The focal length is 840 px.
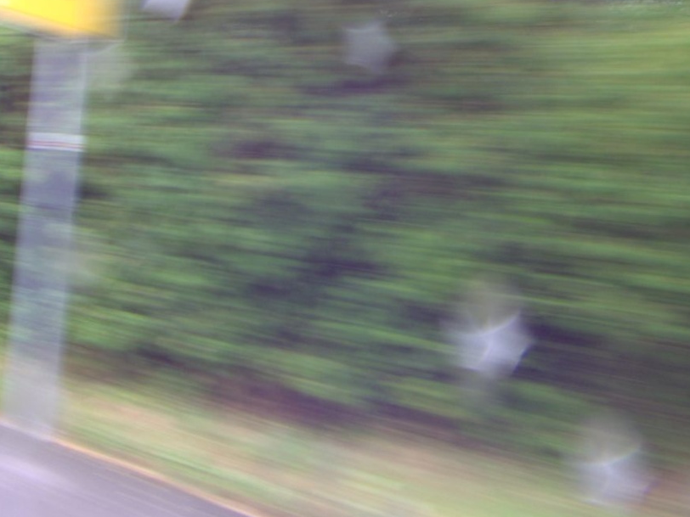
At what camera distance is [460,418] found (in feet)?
17.1

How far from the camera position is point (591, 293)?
211 inches

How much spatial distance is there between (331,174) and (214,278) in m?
1.02

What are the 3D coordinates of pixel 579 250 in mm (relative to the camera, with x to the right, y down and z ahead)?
(1288, -40, 4631)

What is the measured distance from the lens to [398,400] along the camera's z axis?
5.36m

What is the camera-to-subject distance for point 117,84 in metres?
5.61

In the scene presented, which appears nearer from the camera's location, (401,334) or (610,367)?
(401,334)

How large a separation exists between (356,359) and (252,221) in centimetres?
106

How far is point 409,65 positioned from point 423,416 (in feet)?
6.87

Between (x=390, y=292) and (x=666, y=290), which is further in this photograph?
(x=390, y=292)

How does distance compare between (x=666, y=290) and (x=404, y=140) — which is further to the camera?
(x=404, y=140)

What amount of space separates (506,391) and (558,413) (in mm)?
370

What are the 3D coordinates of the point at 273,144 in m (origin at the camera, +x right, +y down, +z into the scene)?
(-0.42, -0.64, 4.89)

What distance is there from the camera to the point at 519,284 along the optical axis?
18.3ft

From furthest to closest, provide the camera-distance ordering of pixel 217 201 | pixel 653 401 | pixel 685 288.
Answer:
pixel 217 201 → pixel 653 401 → pixel 685 288

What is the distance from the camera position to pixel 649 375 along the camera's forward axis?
4.92 metres

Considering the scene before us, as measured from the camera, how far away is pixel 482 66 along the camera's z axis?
16.0ft

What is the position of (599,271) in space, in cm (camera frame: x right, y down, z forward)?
(151, 8, 499)

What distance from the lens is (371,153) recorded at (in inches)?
204

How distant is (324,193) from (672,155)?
190 centimetres

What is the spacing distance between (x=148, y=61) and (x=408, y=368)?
2493 millimetres

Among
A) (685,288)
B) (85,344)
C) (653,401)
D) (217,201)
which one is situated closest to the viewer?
(685,288)

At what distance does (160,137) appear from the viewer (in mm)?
5219
